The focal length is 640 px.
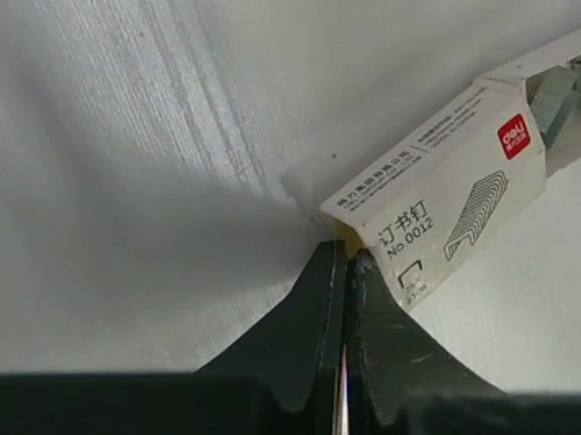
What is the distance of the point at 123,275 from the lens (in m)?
0.127

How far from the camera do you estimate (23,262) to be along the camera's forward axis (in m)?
0.116

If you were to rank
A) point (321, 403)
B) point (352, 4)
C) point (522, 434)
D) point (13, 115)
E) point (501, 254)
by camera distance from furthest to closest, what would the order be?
point (501, 254), point (352, 4), point (13, 115), point (321, 403), point (522, 434)

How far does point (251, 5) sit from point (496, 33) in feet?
0.223

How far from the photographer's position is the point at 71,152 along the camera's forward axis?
0.373 ft

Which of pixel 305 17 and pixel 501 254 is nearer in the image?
pixel 305 17

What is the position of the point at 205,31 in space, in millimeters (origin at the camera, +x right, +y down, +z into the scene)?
(-16, -34, 117)

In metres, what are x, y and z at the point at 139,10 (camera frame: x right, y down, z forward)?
(-0.026, -0.036, 0.110)

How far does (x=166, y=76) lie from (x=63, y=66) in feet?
0.058

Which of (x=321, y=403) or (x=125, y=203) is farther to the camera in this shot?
(x=125, y=203)

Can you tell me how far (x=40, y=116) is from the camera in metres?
0.109

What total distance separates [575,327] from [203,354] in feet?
0.468

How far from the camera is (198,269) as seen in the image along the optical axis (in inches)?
5.32

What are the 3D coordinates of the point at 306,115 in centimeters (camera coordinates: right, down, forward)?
(0.4, -2.2, 13.5)

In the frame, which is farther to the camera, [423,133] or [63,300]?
[423,133]

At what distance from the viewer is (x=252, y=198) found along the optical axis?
13.5cm

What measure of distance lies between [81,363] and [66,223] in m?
0.030

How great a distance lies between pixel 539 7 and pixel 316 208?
0.079 m

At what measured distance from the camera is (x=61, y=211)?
0.116 m

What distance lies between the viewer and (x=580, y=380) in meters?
0.236

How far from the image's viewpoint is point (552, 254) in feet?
0.650

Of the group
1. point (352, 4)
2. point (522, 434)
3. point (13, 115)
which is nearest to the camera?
point (522, 434)

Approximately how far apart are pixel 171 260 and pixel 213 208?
13mm
